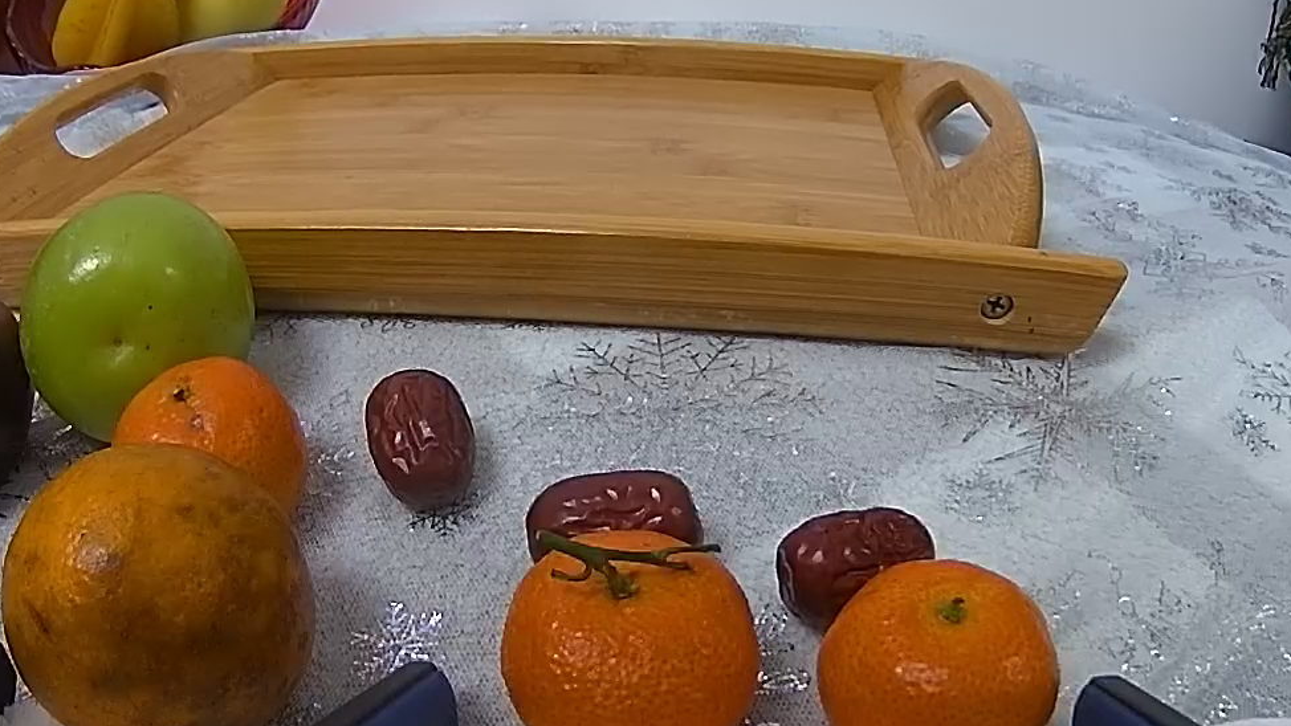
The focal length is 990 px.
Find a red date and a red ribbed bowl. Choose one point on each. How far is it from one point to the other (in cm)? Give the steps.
Red date: at (833, 551), depth ≈ 16.8 cm
Red ribbed bowl: at (31, 19), depth ≈ 44.8 cm
Gap in the image plane ≈ 55.3 cm
Depth gap = 44.8 - 16.8 = 28.0 cm
Straight-line distance = sqrt(gap in the image plane^2 + depth gap^2) = sqrt(55.3^2 + 28.0^2) = 62.0 cm
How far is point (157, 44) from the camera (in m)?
0.447
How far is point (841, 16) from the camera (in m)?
0.710
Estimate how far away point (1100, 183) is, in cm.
38.7
